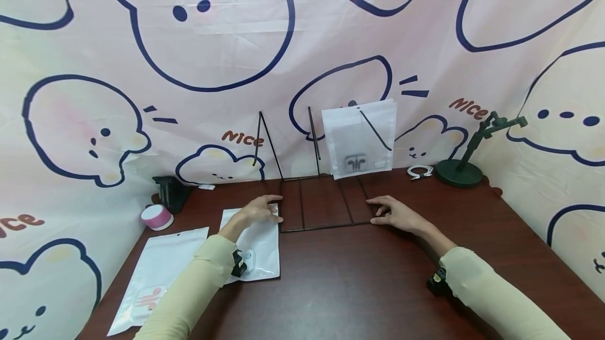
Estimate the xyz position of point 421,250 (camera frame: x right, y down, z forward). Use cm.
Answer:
(25.9, 20.3, 51.4)

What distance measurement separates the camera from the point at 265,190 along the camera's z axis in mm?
723

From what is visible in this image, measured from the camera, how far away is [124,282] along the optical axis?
1.640 feet

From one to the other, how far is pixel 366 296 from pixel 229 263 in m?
0.282

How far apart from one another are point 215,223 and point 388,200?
0.475 meters

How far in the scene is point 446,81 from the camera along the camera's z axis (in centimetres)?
54.2

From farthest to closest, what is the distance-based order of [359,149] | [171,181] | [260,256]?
[171,181] → [359,149] → [260,256]

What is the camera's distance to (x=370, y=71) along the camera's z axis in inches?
20.45

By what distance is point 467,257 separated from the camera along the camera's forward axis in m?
0.394

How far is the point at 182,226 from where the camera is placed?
62.2 cm

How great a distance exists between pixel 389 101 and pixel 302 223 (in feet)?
1.306

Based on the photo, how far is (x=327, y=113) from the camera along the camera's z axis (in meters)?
0.524

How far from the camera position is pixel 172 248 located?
562 mm

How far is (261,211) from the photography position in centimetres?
54.1

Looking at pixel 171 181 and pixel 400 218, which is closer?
pixel 400 218

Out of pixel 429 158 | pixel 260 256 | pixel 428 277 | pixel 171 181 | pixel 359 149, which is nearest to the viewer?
pixel 428 277

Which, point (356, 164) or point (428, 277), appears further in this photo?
point (356, 164)

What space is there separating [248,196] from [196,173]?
6.75 inches

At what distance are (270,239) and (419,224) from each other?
350mm

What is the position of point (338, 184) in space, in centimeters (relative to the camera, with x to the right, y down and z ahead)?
(9.8, 4.8, 71.8)

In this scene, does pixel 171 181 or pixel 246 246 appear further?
pixel 171 181

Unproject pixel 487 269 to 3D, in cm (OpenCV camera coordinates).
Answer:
(29.7, 18.3, 37.5)

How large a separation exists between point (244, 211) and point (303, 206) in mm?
193
